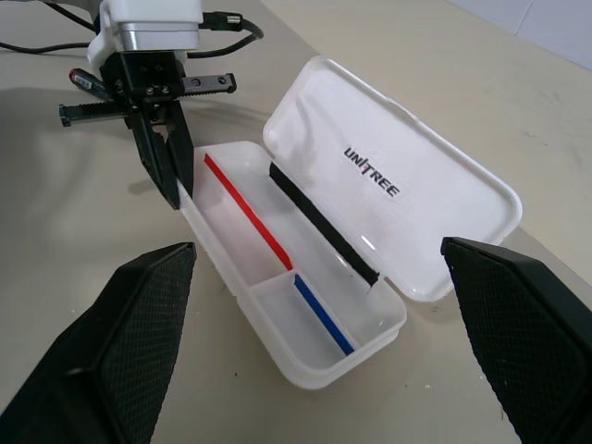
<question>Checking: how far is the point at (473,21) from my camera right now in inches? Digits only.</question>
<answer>27</answer>
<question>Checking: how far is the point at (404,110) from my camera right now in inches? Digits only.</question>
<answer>10</answer>
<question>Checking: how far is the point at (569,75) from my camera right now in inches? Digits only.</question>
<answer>21</answer>
